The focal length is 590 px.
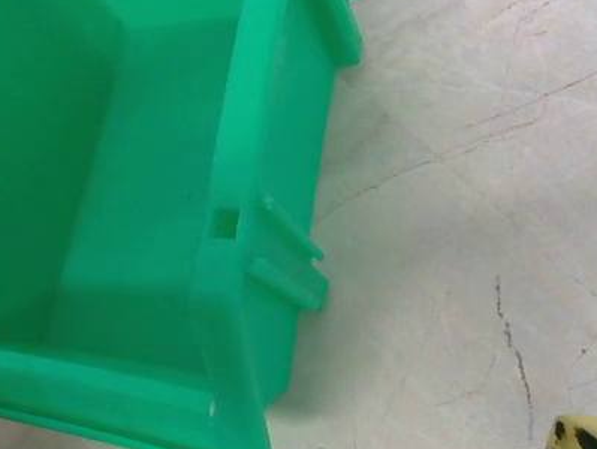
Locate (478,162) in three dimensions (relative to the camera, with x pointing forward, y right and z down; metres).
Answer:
(0.192, 0.056, -0.020)

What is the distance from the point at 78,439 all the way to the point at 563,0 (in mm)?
225

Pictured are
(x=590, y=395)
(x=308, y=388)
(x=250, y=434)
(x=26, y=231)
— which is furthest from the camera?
(x=26, y=231)

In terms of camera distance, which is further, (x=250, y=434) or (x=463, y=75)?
(x=463, y=75)

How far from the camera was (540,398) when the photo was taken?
0.166 meters

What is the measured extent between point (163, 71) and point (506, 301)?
0.161 metres

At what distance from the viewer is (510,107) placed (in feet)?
0.639

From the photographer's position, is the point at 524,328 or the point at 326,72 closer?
the point at 524,328

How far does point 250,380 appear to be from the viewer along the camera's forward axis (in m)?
0.132

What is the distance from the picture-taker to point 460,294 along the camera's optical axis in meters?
0.181

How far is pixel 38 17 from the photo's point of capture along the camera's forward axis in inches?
8.16

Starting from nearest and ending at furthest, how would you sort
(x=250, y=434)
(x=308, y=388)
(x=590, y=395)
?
1. (x=250, y=434)
2. (x=590, y=395)
3. (x=308, y=388)

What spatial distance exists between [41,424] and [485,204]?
0.504 ft

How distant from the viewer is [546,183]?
18.4 centimetres

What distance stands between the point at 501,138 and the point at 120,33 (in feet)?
0.540

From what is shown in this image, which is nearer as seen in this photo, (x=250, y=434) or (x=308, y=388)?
(x=250, y=434)

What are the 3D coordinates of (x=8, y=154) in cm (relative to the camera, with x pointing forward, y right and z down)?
(19.7, -10.2, -2.4)

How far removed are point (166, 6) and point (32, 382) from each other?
158 mm

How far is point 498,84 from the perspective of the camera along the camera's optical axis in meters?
0.198

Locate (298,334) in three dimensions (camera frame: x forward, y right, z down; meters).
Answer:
(0.192, 0.000, 0.036)

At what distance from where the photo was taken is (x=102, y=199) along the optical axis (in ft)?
0.761

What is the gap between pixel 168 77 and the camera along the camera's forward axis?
0.794ft

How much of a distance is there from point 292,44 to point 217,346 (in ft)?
0.293
